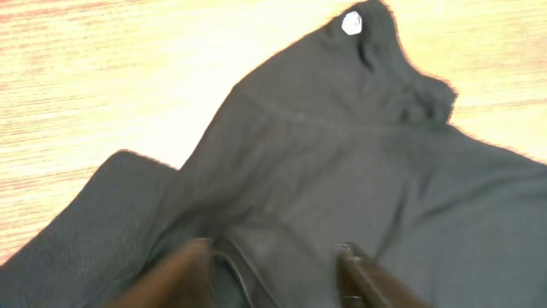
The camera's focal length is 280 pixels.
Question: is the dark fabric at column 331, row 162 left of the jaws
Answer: no

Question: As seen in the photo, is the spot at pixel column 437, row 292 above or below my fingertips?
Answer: below

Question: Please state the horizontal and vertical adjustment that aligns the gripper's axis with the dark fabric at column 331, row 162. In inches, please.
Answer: 1.9 in right; 1.5 in down

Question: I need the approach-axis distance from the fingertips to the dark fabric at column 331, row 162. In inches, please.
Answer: 5.5 in

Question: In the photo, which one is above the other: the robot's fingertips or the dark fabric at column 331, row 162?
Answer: the dark fabric at column 331, row 162

